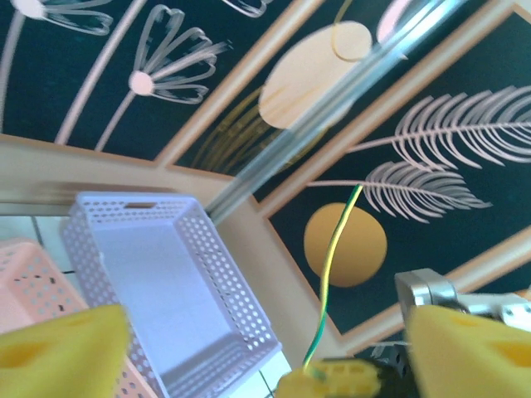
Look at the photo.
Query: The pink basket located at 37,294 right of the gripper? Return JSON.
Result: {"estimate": false}
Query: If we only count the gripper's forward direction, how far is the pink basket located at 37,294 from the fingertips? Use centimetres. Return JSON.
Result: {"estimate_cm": 22.3}
